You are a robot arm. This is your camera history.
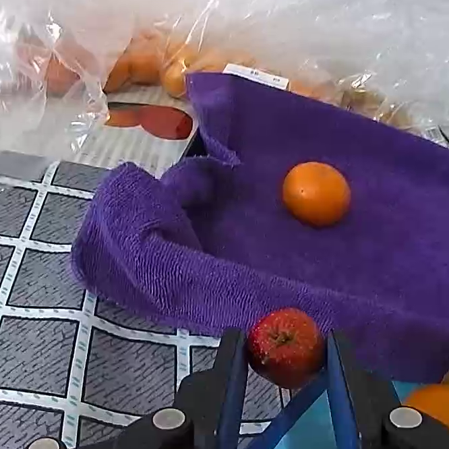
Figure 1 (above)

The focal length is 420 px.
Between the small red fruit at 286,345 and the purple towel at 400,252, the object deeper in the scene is the purple towel.
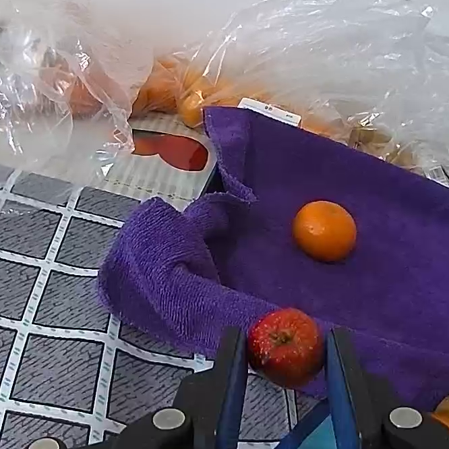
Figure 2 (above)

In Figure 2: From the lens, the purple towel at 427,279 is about 286mm away.
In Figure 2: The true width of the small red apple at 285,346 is 22mm.
